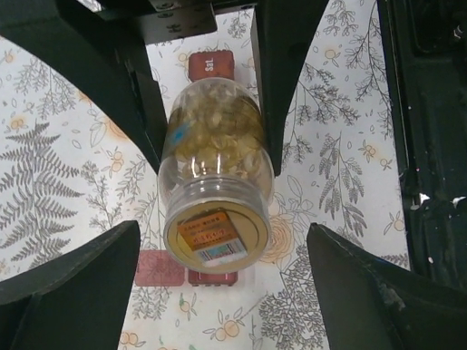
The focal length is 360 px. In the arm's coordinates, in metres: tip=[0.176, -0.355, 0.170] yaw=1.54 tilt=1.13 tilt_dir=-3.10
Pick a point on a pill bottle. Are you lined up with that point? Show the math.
Pill bottle: pixel (217, 175)
Where the gripper would land if lowered straight down: (223, 231)
Offset right in the picture: about 0.001 m
Offset up in the picture: about 0.017 m
Picture right, in the arm's axes = (cos(yaw), sin(yaw)) = (cos(1.54), sin(1.54)) = (0.031, 1.000)
Picture up, in the arm's axes = (-sin(yaw), cos(yaw)) = (-1.000, 0.031)
Move = offset right * picture right + offset up * picture up = 0.001 * (0.031, 1.000) + 0.017 * (-1.000, 0.031) = (-0.017, 0.002) m
Goal = tip + move = (0.176, -0.355) + (-0.017, 0.002) = (0.159, -0.353) m
Distance to move = sqrt((-0.017)^2 + 0.002^2) = 0.017 m
Lined up (within 0.02 m)? 0.017 < 0.02, so yes
